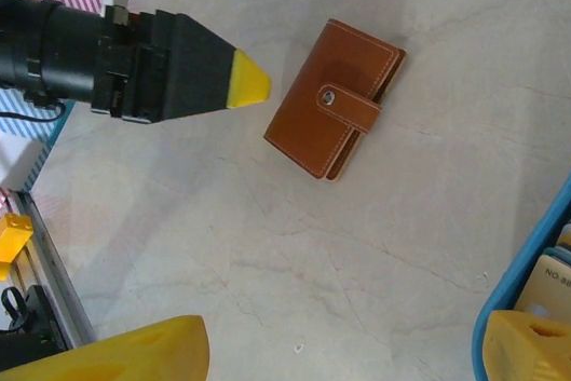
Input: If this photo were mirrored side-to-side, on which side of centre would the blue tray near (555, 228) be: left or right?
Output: left
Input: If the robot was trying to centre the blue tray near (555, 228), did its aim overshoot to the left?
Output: yes
